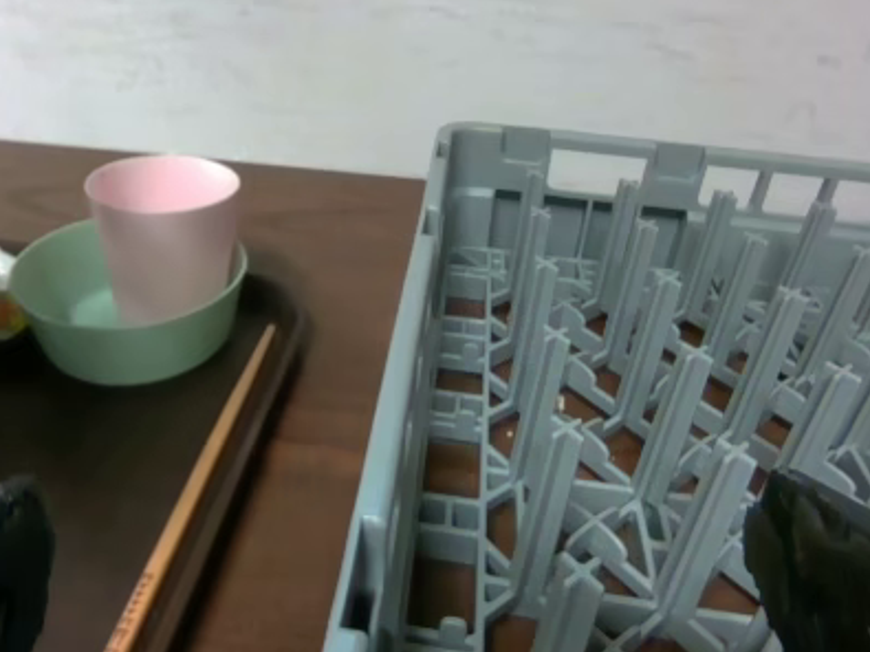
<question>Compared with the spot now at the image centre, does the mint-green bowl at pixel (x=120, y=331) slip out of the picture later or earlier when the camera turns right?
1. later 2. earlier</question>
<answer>2</answer>
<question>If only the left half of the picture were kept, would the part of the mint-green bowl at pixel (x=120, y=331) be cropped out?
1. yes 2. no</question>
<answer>2</answer>
